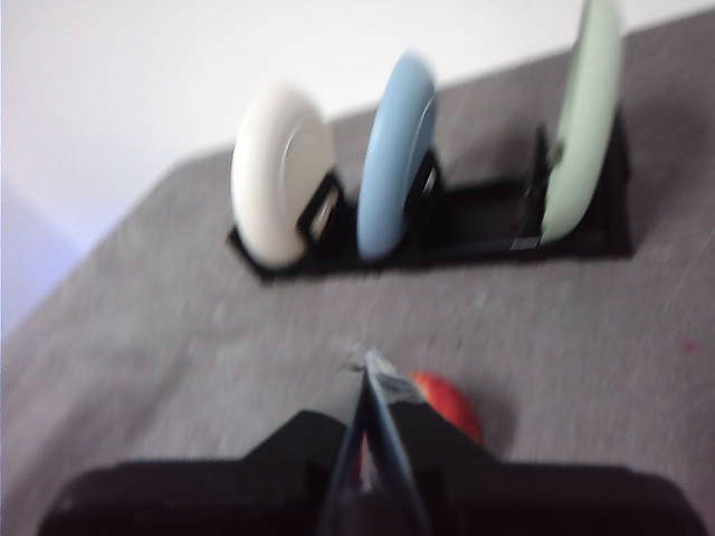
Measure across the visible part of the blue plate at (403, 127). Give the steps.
Physical size ≈ 18.2 cm
Edge pixels: (371, 259), (421, 59)
Apparent size = √((421 − 371)² + (259 − 59)²) = 206 px
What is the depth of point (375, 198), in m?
0.404
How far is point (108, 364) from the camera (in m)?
0.627
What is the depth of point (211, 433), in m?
0.465
